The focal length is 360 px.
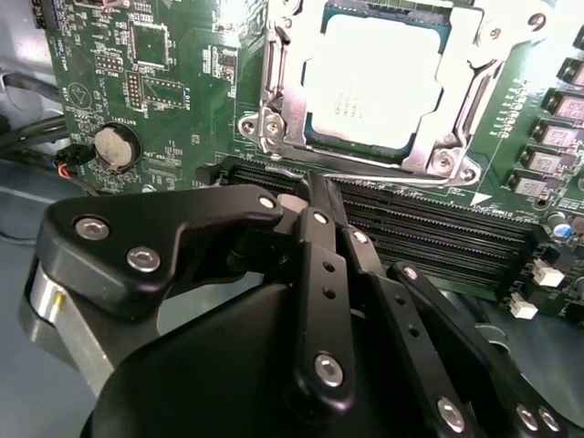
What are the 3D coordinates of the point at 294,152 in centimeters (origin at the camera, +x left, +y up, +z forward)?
(-0.2, 2.8, 15.6)

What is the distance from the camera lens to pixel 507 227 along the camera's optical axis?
0.151 metres

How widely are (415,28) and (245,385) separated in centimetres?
11.8

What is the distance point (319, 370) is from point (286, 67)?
0.110 meters

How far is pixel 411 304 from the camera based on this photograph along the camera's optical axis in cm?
9.4

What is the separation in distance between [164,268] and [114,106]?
128 millimetres

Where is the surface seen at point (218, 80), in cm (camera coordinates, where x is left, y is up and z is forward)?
(3.0, 5.7, 15.0)

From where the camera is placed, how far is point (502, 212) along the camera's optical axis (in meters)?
0.152

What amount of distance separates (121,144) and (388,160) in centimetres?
12.3

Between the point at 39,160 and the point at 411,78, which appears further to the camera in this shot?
the point at 39,160

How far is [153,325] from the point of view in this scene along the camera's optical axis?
0.232 feet

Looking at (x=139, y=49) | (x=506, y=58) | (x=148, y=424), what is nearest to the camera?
(x=148, y=424)

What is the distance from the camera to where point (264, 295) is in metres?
0.084

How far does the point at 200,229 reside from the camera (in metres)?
0.090

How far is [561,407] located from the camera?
136mm

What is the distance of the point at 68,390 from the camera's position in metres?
0.121

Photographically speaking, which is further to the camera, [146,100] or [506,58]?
[146,100]
